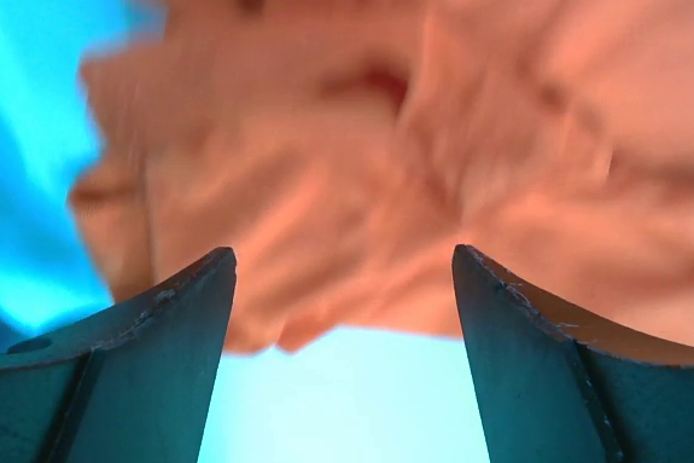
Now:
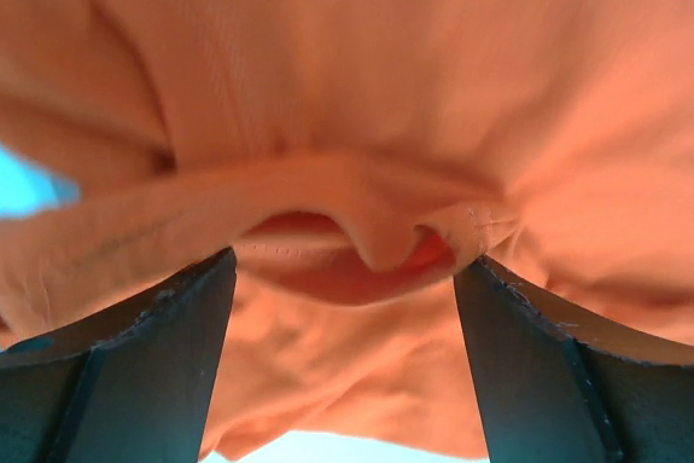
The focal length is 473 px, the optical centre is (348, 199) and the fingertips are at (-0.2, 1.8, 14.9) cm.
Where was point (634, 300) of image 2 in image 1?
out of view
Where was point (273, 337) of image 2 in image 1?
[336, 217]
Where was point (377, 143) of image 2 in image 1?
[451, 1]
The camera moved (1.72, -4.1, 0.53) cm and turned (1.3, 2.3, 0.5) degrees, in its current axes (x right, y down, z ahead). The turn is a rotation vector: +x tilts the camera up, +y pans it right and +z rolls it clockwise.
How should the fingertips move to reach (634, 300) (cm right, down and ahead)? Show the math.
Match in image 1: out of view, so can't triangulate
Depth by eye ≈ 18.3 cm
Right of the camera = (x − centre x) × depth ÷ focal length = (634 − 348) × 18.3 ÷ 473 = 11.1 cm
Down from the camera = (y − centre y) × depth ÷ focal length = (300 − 199) × 18.3 ÷ 473 = 3.9 cm
Offset = (right, down, depth) − fingertips = (11.1, 3.9, 18.3) − (-0.2, 1.8, 14.9) = (11.3, 2.1, 3.4) cm
Is that point where the fingertips would close? no
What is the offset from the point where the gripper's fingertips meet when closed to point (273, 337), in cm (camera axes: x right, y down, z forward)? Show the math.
Match in image 1: (336, 217)
Lens distortion: small
Without the rotation = (336, 217) rotated by (-1.3, -2.3, -0.5) degrees = (317, 228)
Parallax in y = 228 − 337 = -109 px
Pixels from centre = 228 − 199 = 29 px
Depth = (focal length × move down − pixels from centre × move ahead) ÷ parallax = (473 × (-4.1) − 29 × 0.53) ÷ (-109) = (-1939.3 − 15.37) ÷ (-109) = -1954.67 ÷ (-109) = 17.9 cm
Right of the camera = (x − centre x) × depth ÷ focal length = (273 − 348) × 17.9 ÷ 473 = -2.8 cm
Down from the camera = (y − centre y) × depth ÷ focal length = (337 − 199) × 17.9 ÷ 473 = 5.2 cm
Offset = (right, down, depth) − fingertips = (-2.8, 5.2, 17.9) − (-0.2, 1.8, 14.9) = (-2.6, 3.4, 3.0) cm
Is that point where the fingertips would close? no
